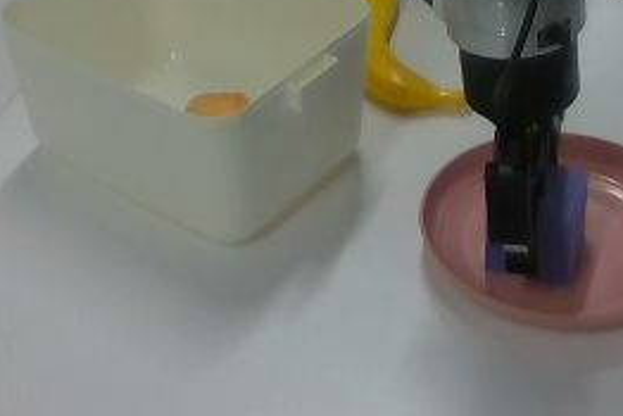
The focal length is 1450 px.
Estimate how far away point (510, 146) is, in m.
0.92
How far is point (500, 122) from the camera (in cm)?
91.3
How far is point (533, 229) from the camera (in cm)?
93.4
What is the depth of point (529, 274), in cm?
95.6
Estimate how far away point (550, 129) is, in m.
0.97
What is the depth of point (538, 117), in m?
0.91
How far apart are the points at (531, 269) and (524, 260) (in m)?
0.02
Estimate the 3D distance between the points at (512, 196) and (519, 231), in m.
0.03
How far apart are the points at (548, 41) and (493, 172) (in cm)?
9.1
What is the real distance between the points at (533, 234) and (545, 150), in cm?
5.4
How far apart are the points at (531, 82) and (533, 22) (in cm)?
4.7
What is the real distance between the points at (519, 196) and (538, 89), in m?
0.07
